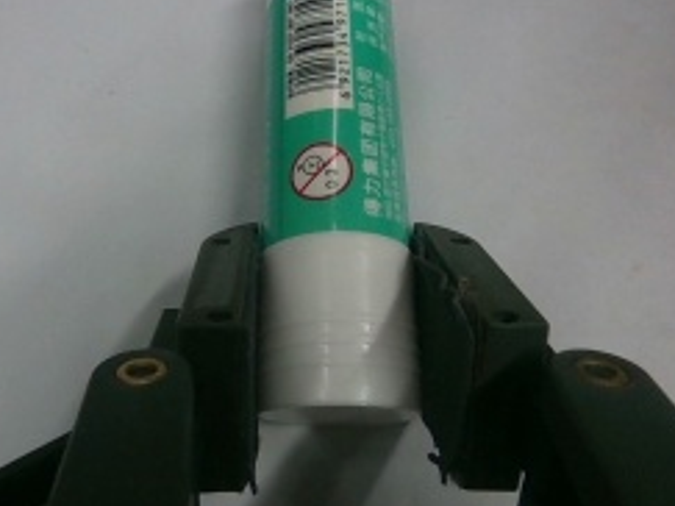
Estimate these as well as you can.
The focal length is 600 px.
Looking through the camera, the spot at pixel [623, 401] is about 6.4 centimeters away.
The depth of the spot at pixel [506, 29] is 13.6 centimeters.
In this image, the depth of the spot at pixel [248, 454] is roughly 7.1 centimeters.
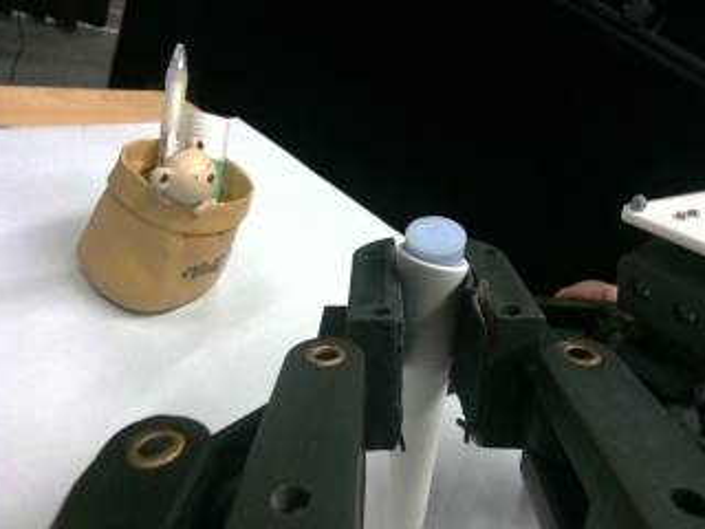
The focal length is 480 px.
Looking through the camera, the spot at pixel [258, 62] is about 128.0 centimeters away.
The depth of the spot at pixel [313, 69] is 120.9 centimeters.
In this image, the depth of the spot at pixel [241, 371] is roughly 27.8 centimeters.
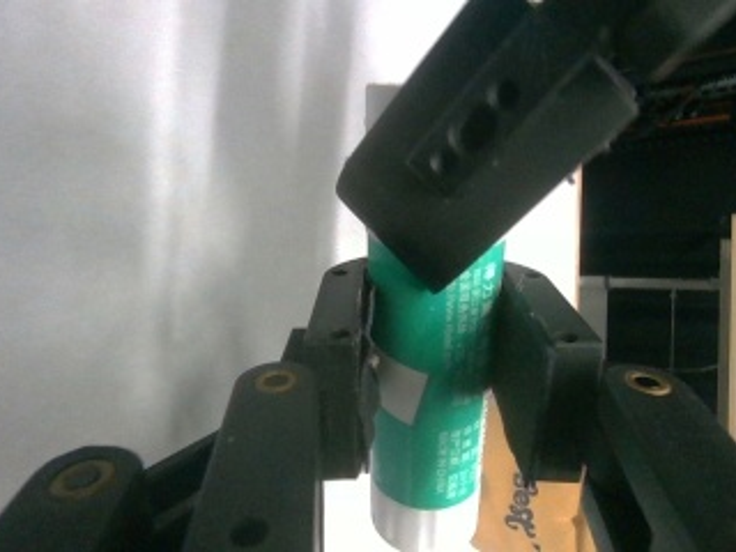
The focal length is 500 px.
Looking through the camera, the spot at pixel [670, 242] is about 159.0 centimeters away.
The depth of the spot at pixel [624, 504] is 6.6 centimeters.
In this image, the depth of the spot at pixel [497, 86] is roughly 5.8 centimeters.
